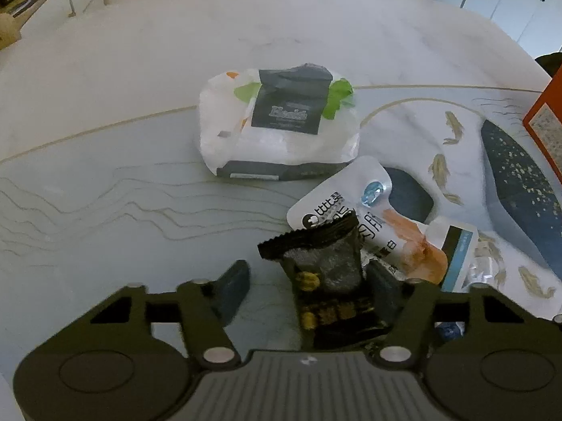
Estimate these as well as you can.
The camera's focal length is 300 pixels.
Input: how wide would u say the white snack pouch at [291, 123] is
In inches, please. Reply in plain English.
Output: The estimated width of the white snack pouch at [291, 123] is 2.8 in.
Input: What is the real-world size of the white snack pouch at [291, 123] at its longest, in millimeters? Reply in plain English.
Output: Tip to tip, the white snack pouch at [291, 123] measures about 104 mm.
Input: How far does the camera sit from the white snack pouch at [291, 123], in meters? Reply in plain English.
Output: Measured from the camera, the white snack pouch at [291, 123] is 0.191 m away.
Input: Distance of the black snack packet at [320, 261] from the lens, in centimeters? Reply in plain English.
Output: Looking through the camera, the black snack packet at [320, 261] is about 13.5 cm away.
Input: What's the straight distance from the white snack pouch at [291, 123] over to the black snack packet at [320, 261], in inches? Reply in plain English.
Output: A string stretched from the white snack pouch at [291, 123] to the black snack packet at [320, 261] would measure 3.8 in.
